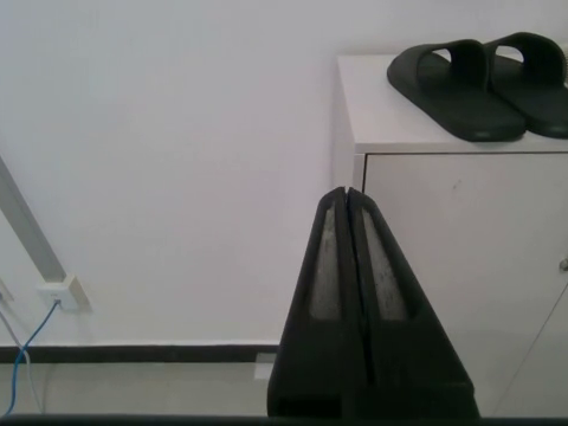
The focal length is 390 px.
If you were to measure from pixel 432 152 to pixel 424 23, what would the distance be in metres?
0.327

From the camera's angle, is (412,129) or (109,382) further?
(109,382)

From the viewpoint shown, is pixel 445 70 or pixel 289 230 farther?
pixel 289 230

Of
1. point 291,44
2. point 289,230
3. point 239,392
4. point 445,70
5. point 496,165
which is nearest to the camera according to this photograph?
point 496,165

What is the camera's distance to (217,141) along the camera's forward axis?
0.672 m

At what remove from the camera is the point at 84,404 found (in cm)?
98.3

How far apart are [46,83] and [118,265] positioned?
385mm

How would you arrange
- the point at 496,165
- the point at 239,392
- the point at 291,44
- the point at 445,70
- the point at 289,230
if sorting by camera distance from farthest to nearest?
1. the point at 239,392
2. the point at 289,230
3. the point at 291,44
4. the point at 445,70
5. the point at 496,165

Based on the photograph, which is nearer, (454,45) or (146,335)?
(454,45)

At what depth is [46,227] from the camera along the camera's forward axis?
794 mm

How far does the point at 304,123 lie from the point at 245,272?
1.199 feet

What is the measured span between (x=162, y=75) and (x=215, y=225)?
29.2 centimetres

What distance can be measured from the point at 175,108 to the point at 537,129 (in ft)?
1.705

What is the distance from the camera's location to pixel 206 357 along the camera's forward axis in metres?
1.019

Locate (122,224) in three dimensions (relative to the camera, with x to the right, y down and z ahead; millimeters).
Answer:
(-318, 22, 782)

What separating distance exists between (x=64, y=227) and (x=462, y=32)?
2.620 feet

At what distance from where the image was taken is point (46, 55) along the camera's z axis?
0.605 meters

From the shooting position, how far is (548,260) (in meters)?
0.422

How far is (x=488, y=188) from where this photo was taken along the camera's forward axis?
36.4cm

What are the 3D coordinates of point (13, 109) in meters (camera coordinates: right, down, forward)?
(-0.438, -0.168, 0.656)

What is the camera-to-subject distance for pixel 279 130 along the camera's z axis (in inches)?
25.67

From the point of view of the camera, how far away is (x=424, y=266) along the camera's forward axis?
42.8cm

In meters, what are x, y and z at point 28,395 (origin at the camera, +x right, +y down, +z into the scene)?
(-0.640, 0.461, 1.004)
